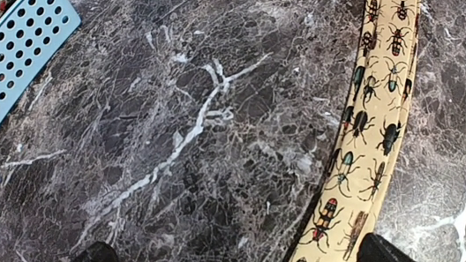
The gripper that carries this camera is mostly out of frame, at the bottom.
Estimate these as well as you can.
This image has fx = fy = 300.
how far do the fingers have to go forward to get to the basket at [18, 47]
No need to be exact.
approx. 18 cm
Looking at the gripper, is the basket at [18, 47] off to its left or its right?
left
